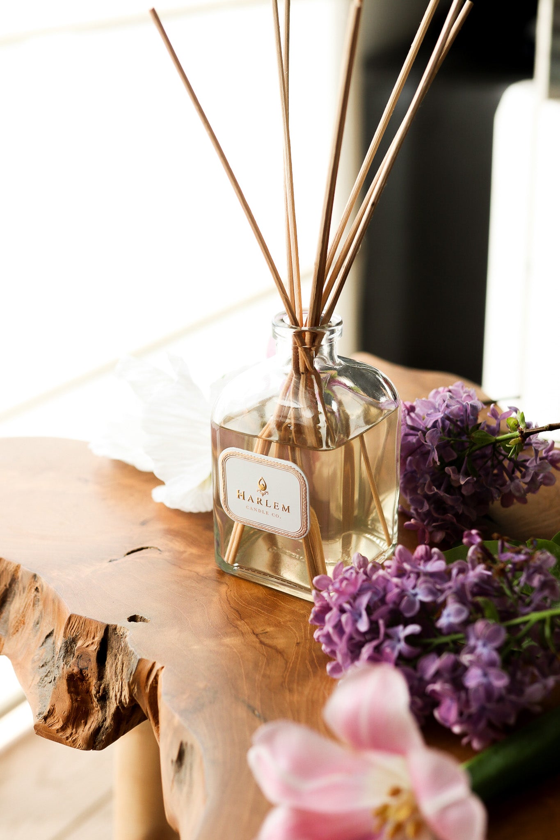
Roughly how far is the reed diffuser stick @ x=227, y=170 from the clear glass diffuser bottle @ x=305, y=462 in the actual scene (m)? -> 0.124 metres
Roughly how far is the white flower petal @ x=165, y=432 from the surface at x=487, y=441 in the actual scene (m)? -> 0.156 metres
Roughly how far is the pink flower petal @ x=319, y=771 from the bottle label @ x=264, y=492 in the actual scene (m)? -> 0.166 metres
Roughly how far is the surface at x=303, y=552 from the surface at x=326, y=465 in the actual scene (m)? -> 0.049 metres
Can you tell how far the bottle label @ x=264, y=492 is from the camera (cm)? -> 53.8 centimetres
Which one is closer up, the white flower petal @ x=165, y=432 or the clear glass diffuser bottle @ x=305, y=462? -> The clear glass diffuser bottle
